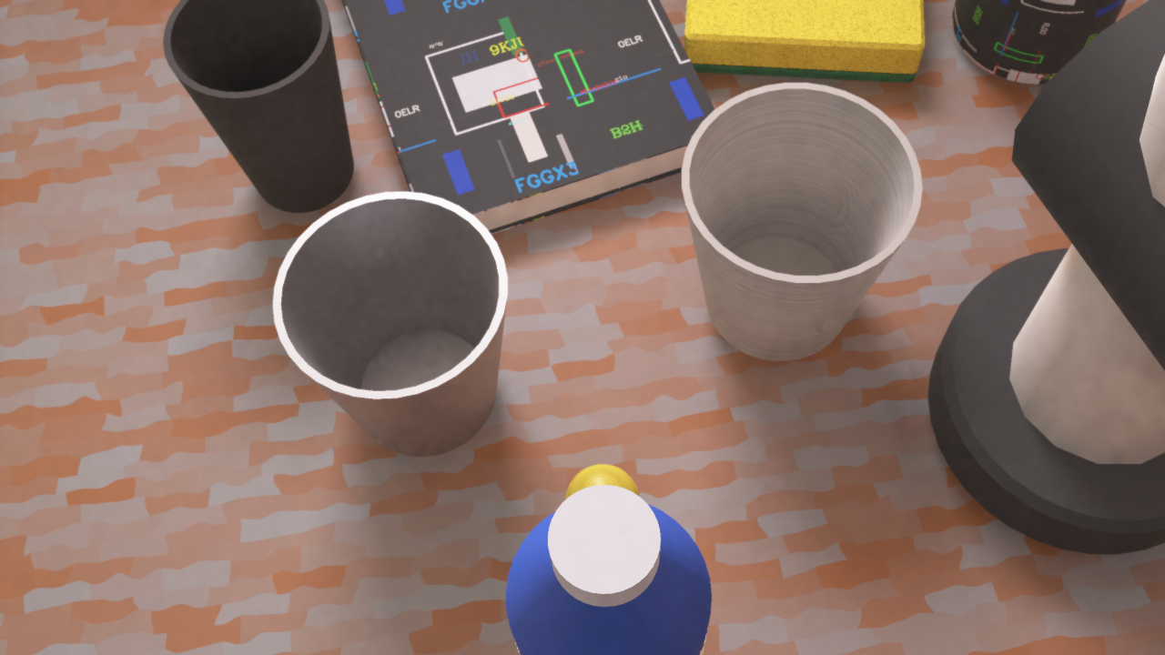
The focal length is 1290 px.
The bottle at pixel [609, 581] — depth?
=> 336 millimeters
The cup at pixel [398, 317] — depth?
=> 562 millimeters
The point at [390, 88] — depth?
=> 613 millimeters
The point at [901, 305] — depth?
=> 574 millimeters
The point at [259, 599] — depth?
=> 525 millimeters
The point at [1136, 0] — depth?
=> 647 millimeters
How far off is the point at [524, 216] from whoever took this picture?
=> 600 millimeters
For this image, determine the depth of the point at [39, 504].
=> 547 millimeters
